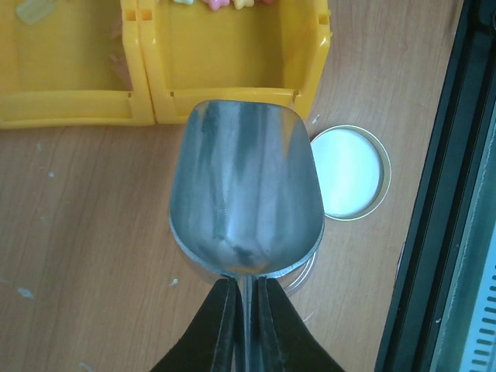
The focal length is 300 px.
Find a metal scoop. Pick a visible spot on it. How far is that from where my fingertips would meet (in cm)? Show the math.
Where the fingertips would meet: at (247, 296), depth ~ 9.5 cm
Metal scoop: at (246, 186), depth ~ 12.3 cm
Forward = object depth - fingertip depth = 12.3 - 9.5 = 2.8 cm
Right of the fingertips ~ 0.0 cm
Down from the fingertips ~ -3.5 cm
Straight-line distance = sqrt(forward**2 + right**2 + down**2) = sqrt(2.8**2 + 0.0**2 + (-3.5)**2) = 4.5 cm
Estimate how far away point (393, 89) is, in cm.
28.6
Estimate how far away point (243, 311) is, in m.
0.082
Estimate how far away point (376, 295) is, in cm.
28.7
